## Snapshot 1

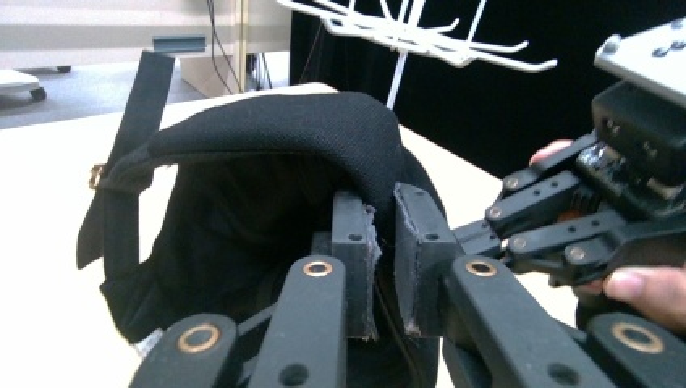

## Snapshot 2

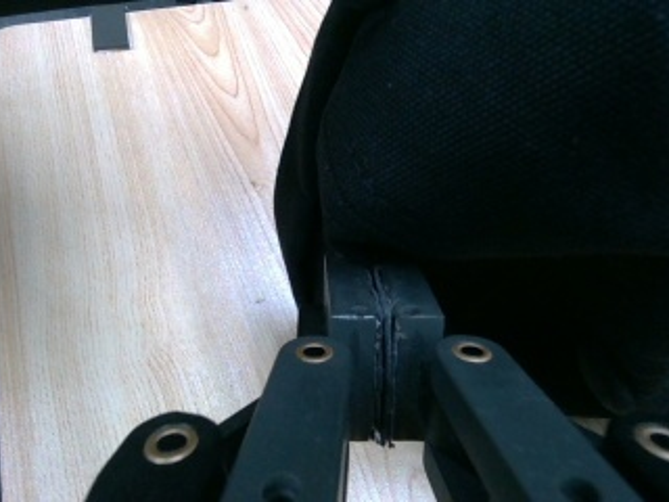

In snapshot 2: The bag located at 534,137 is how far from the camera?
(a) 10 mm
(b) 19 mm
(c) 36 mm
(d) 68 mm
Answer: (d) 68 mm
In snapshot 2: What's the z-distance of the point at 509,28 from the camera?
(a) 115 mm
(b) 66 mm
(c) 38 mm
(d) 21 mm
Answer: (b) 66 mm
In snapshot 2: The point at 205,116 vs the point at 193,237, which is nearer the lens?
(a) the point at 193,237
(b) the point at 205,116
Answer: (a) the point at 193,237
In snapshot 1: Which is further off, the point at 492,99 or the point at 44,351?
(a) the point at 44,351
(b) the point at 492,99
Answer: (b) the point at 492,99
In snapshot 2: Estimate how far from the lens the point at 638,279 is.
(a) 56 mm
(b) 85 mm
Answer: (b) 85 mm
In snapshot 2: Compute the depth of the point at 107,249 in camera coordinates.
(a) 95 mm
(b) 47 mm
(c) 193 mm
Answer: (c) 193 mm
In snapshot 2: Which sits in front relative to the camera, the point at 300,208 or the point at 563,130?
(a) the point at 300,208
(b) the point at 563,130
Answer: (b) the point at 563,130
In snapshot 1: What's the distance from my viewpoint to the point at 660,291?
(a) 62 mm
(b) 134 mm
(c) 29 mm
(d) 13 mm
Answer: (b) 134 mm
